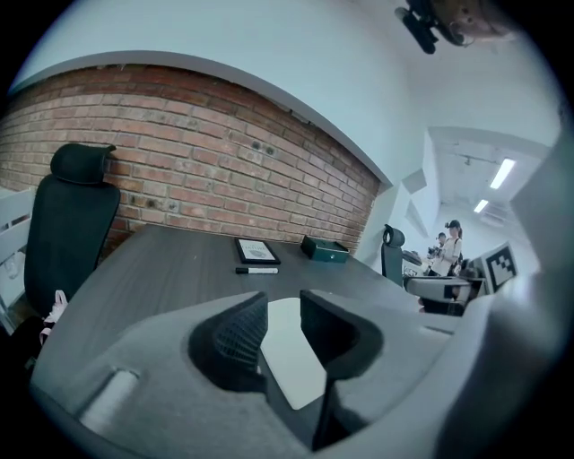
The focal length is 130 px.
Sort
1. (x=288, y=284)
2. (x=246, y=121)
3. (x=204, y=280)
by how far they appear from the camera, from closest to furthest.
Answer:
1. (x=204, y=280)
2. (x=288, y=284)
3. (x=246, y=121)

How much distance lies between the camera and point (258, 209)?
0.657 metres

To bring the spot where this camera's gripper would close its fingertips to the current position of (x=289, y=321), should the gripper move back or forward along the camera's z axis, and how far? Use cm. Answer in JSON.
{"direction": "forward", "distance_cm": 14.6}

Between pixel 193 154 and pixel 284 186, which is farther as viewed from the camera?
pixel 284 186

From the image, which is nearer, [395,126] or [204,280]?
[204,280]

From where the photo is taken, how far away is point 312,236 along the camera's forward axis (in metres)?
0.883

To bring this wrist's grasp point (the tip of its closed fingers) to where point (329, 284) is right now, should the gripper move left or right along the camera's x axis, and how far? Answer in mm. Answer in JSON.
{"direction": "right", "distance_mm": 159}

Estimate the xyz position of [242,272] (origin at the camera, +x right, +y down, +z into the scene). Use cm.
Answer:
(-12.9, 13.8, 38.5)

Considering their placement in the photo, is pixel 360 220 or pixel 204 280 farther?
pixel 360 220

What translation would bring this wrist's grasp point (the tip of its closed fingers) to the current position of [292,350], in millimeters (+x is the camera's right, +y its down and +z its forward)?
(5, 166, 80)

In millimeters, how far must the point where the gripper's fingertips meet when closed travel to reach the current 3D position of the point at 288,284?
326

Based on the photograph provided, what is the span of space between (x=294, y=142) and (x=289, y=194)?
26.8cm

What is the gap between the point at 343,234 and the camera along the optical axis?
1037mm

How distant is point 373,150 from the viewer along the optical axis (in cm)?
70.8

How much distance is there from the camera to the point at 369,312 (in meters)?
0.064

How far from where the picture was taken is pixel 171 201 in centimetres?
46.4

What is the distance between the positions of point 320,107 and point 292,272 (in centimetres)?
71.8

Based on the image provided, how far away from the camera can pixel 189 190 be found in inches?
19.21

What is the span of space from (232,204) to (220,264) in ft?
0.979

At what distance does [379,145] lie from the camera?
72.1 cm

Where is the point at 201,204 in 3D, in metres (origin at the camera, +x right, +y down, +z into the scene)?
(-0.364, -0.097, 0.529)

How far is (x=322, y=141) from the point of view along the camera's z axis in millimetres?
693

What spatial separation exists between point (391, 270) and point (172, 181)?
1367 millimetres

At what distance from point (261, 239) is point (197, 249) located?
345 mm

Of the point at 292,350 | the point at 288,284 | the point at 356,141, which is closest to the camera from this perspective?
the point at 292,350

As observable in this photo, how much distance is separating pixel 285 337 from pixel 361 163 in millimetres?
1138

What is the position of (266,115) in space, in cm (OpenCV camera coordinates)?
(-8.6, -52.0, 52.0)
